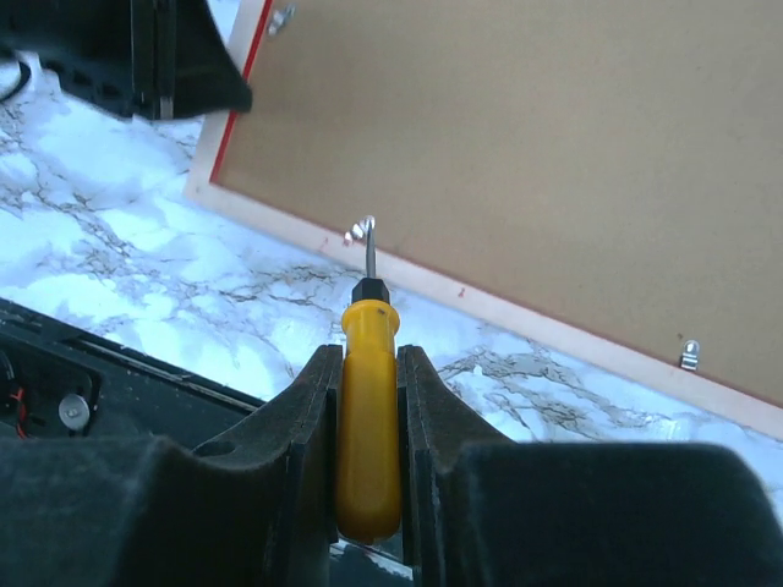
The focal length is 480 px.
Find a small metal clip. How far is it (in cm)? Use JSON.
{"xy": [689, 360], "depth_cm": 27.9}
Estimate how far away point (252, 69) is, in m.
0.331
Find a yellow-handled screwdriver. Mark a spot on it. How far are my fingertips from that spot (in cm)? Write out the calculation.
Where the fingertips would meet: at (375, 359), depth ≈ 14.9 cm
Yellow-handled screwdriver: at (368, 504), depth ≈ 9.6 cm
Forward = object depth − fingertip depth = 9.6 − 14.9 = -5.3 cm
Right of the fingertips ≈ 0.1 cm
Down from the fingertips ≈ 2.2 cm
Total distance = √(forward² + right² + down²) = √((-5.3)² + 0.1² + 2.2²) = 5.7 cm
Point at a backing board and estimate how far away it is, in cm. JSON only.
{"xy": [567, 155], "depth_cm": 28.1}
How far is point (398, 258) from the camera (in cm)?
31.1
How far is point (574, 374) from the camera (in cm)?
29.5
